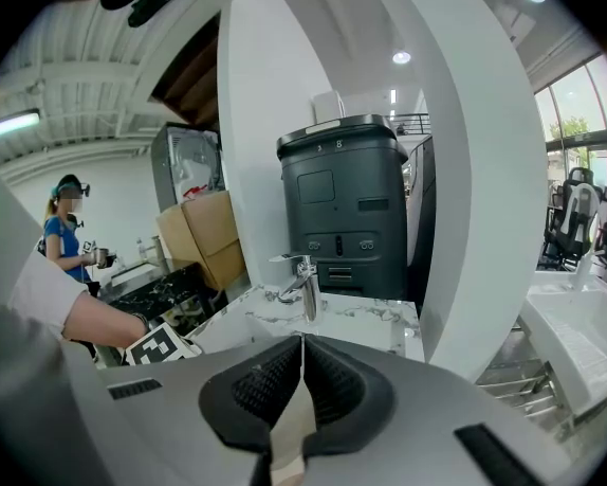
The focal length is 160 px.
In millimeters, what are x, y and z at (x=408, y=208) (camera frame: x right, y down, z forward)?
(736, -254, 1007)

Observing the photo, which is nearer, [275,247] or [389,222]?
[389,222]

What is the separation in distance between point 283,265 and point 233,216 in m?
0.46

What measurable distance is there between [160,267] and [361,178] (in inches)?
43.91

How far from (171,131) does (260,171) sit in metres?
1.21

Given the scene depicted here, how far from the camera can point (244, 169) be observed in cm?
74.9

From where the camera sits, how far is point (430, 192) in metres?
0.69

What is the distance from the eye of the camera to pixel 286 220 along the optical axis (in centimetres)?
108.4

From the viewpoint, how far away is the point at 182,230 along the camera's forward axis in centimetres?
67.0

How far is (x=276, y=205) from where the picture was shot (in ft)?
3.25

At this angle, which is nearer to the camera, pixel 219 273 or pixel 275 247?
pixel 219 273

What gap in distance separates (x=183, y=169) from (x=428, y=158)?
73.58 inches

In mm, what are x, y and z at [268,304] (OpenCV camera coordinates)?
(-107, 184, 454)

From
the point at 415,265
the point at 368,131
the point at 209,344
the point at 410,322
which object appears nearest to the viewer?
the point at 410,322

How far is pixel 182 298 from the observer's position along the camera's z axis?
0.64 m

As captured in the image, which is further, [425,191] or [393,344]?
[425,191]

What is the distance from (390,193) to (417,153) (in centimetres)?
54.5

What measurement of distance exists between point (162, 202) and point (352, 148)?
1845 mm

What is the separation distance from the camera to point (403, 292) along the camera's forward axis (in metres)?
0.68

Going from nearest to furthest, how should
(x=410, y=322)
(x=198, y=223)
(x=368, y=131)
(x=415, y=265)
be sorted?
(x=410, y=322) < (x=368, y=131) < (x=198, y=223) < (x=415, y=265)

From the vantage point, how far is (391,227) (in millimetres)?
599

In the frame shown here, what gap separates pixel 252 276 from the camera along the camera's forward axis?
89.1 cm

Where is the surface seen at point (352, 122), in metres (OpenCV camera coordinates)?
(0.172, -0.426, 0.485)
